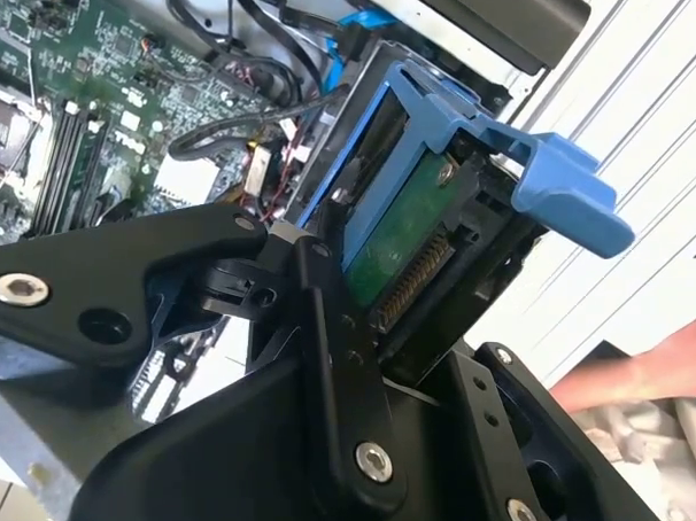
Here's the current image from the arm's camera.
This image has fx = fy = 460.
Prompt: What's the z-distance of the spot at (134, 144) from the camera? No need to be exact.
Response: ~39 cm

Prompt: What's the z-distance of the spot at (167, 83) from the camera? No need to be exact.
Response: ~37 cm

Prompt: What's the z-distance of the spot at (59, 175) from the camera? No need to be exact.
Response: ~40 cm

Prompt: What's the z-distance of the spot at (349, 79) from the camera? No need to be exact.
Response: ~26 cm

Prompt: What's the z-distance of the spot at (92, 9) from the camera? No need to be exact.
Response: ~34 cm

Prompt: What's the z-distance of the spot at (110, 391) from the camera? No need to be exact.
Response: ~7 cm

